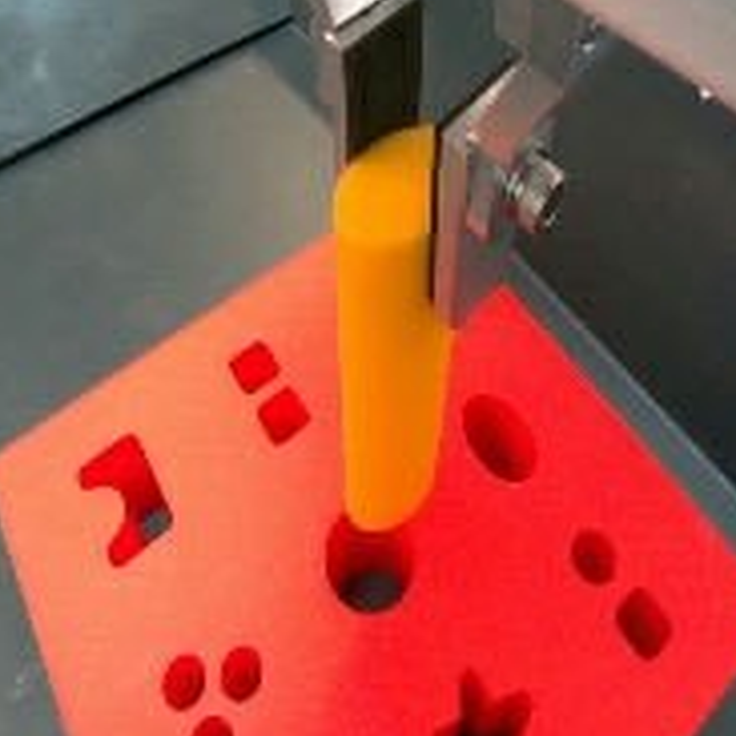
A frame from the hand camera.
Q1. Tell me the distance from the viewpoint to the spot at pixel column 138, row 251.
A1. Close to 0.390 m.

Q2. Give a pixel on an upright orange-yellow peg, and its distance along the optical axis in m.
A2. column 388, row 339, 0.156 m

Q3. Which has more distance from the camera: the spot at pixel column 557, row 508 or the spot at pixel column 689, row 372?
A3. My answer is the spot at pixel column 689, row 372.

